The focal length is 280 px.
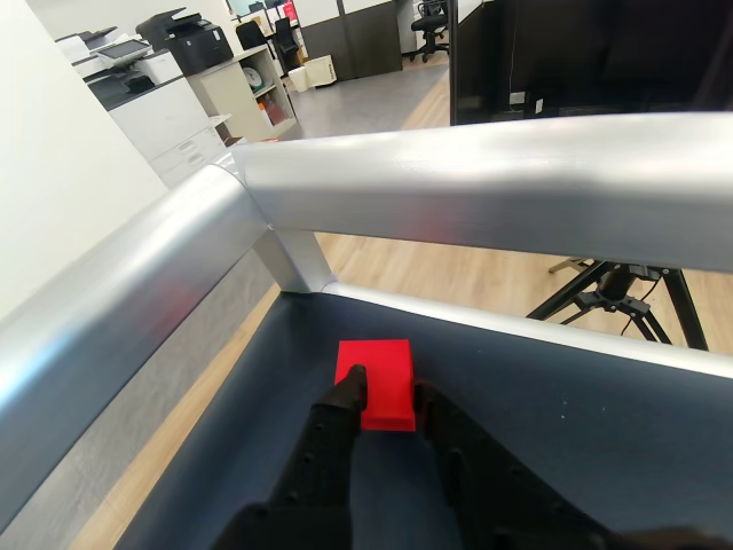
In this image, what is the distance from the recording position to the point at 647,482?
0.12 metres

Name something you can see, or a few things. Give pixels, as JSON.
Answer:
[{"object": "brushed aluminium rail", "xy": [481, 185]}, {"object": "red cube", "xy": [377, 384]}]

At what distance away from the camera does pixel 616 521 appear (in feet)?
0.39

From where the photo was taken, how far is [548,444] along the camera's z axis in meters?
0.14

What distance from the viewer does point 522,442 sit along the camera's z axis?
5.72 inches

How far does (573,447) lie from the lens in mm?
139
